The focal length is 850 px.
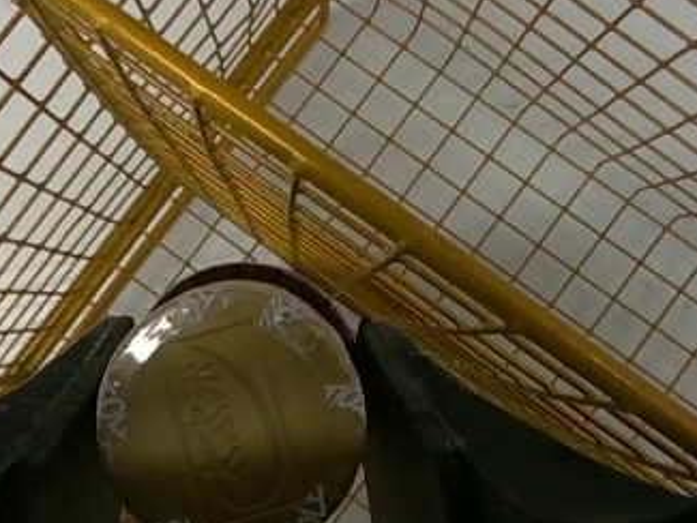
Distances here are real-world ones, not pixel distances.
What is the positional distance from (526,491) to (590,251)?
21.8 cm

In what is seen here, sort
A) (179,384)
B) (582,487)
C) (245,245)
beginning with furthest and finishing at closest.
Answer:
(245,245), (179,384), (582,487)

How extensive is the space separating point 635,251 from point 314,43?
12.6 cm

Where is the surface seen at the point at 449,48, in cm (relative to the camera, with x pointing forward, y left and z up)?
(28.9, -3.4, 7.2)

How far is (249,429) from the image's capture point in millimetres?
106

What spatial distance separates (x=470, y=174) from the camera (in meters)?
0.286

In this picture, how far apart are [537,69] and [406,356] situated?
192 millimetres

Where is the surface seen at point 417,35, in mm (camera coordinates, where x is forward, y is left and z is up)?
(288, -23, 77)

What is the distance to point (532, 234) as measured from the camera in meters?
0.286

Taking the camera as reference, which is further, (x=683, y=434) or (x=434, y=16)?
(x=434, y=16)

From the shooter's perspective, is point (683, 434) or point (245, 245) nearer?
point (683, 434)

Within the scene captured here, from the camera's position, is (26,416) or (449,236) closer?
(26,416)

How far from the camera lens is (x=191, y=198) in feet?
0.912

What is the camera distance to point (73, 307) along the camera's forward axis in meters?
0.249

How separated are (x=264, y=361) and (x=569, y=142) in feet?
0.684

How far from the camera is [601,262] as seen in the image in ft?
0.938

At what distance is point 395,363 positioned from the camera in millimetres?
121

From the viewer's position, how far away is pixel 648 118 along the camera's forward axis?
29.2 centimetres

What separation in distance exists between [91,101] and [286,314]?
0.209 meters

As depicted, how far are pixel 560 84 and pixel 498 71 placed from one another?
21 mm

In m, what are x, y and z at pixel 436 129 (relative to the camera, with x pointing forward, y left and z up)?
(0.287, -0.029, 0.044)

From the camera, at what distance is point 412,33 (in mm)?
284

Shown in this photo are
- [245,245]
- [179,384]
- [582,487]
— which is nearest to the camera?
[582,487]
